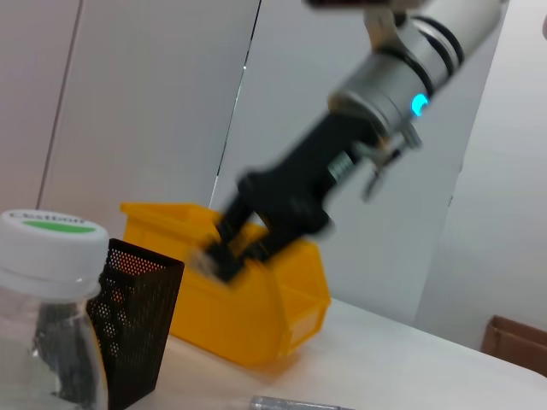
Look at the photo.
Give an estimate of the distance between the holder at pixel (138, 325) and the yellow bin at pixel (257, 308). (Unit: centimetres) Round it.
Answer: Around 15 centimetres.
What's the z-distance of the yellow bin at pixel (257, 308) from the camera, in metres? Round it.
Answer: Around 0.50 metres.
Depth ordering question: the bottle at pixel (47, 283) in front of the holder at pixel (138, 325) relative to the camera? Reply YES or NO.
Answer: YES.
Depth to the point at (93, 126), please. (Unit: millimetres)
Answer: Around 633 millimetres.
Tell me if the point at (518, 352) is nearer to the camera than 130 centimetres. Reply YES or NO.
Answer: NO.
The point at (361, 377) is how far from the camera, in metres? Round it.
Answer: Around 0.57 metres.
